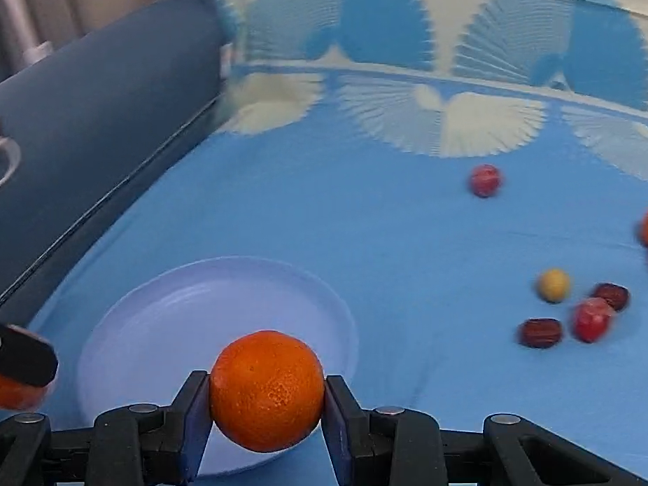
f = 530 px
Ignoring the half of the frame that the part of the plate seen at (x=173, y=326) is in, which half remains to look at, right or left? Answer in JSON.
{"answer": "right"}
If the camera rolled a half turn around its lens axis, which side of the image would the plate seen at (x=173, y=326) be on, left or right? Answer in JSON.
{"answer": "right"}
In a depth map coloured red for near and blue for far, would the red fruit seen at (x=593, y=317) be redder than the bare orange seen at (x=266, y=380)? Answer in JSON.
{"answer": "no"}
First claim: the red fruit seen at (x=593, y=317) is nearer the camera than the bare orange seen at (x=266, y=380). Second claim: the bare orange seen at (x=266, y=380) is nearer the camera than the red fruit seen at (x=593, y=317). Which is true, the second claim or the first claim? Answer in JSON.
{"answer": "the second claim"}
